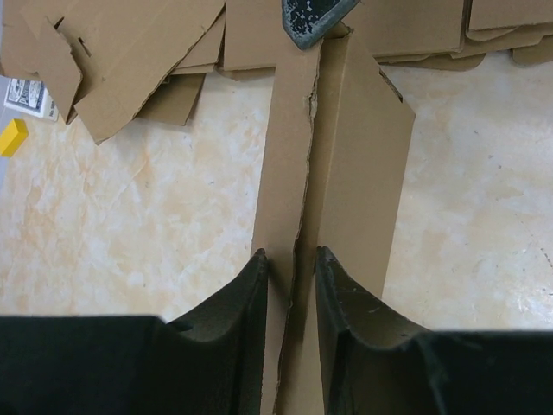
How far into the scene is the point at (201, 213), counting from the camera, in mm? 348 mm
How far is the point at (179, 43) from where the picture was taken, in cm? 32 cm
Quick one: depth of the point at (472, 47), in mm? 218 mm
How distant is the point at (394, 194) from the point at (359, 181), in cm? 8 cm
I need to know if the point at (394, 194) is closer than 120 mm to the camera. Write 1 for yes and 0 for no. 0
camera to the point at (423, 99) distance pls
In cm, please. 25 cm
